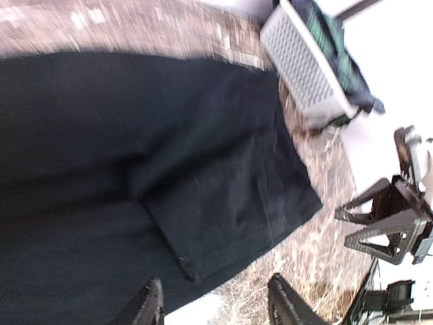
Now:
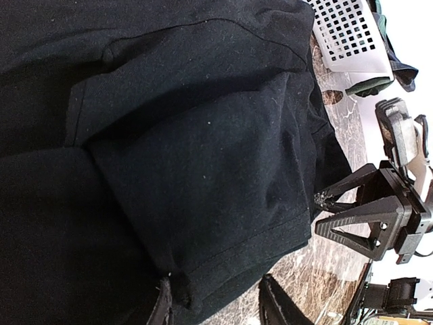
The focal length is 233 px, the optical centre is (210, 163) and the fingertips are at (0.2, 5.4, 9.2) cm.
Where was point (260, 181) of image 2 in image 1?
[230, 210]
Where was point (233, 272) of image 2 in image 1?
[221, 264]
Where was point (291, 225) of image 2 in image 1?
[256, 235]
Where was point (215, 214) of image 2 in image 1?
[205, 230]
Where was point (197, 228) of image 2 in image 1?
[197, 238]
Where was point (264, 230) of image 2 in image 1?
[237, 238]
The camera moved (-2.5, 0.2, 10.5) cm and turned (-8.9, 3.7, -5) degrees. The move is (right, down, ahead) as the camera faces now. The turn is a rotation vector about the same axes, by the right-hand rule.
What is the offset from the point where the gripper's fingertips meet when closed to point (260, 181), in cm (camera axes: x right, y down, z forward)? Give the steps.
In image 1: (230, 210)
Lens distortion: small
Without the rotation = (230, 210) rotated by (8.9, -3.7, 5) degrees = (212, 174)
Parallax in x = 212 - 260 = -48 px
Pixels from centre = 212 - 210 = 2 px
Depth = (focal length * move right - pixels from centre * move ahead) / parallax = (233 * (-2.5) - 2 * 10.5) / (-48) = (-582.5 - 21) / (-48) = -603.5 / (-48) = 12.6 cm
Right of the camera = (x - centre x) * depth / focal length = (260 - 210) * 12.6 / 233 = 2.7 cm
Down from the camera = (y - centre y) * depth / focal length = (181 - 163) * 12.6 / 233 = 1.0 cm
Offset = (right, down, depth) - fingertips = (2.7, 1.0, 12.6) - (0.2, 5.4, 9.2) = (2.5, -4.4, 3.4) cm
Between the fingers? no
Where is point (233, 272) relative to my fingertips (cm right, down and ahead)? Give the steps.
In image 1: (221, 264)
Lens distortion: large, but it mostly cancels out here
Without the rotation = (221, 264) rotated by (8.9, -3.7, 5) degrees = (199, 223)
Parallax in y = 223 - 272 = -49 px
Pixels from centre = 223 - 163 = 60 px
Depth = (focal length * move down - pixels from centre * move ahead) / parallax = (233 * 0.2 - 60 * 10.5) / (-49) = (46.6 - 630) / (-49) = -583.4 / (-49) = 11.9 cm
Right of the camera ~ 1.3 cm
Down from the camera ~ 6.1 cm
Offset = (right, down, depth) - fingertips = (1.3, 6.1, 11.9) - (0.2, 5.4, 9.2) = (1.1, 0.7, 2.7) cm
Between the fingers? no
